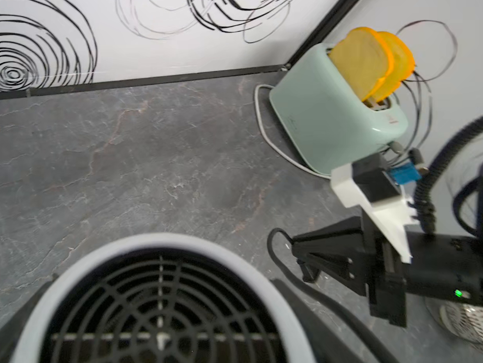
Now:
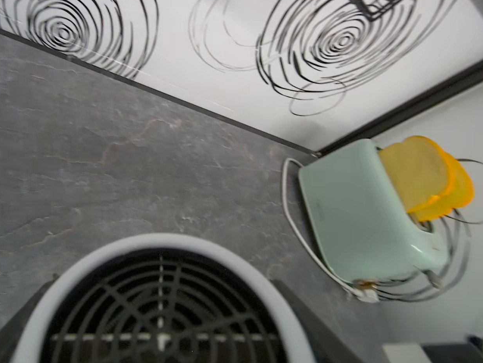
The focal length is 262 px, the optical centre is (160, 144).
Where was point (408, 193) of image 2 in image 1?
[360, 83]
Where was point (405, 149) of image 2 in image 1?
[349, 44]
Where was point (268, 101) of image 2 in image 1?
[221, 43]
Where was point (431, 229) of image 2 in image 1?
[390, 105]
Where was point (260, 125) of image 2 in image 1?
[223, 66]
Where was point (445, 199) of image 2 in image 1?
[391, 77]
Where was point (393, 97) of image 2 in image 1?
out of view
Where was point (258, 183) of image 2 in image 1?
[235, 124]
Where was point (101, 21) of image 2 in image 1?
[40, 49]
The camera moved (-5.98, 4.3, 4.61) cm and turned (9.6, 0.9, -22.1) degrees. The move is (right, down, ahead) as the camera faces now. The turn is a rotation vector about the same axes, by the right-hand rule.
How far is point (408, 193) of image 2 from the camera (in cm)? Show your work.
Match in image 1: (360, 83)
Lens distortion: small
Corrected for the turn = (360, 83) rotated by (-9.6, -0.9, 22.1) degrees = (353, 205)
Parallax in x = 353 − 408 = -55 px
Pixels from centre = 353 − 160 = 193 px
Depth = (focal length × move right − pixels from centre × move ahead) / parallax = (262 × (-5.98) − 193 × 4.61) / (-55) = (-1566.76 − 889.73) / (-55) = -2456.49 / (-55) = 44.7 cm
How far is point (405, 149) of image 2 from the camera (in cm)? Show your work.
Match in image 1: (349, 44)
Lens distortion: small, but non-square pixels can throw off triangulation
Depth ≈ 45.2 cm
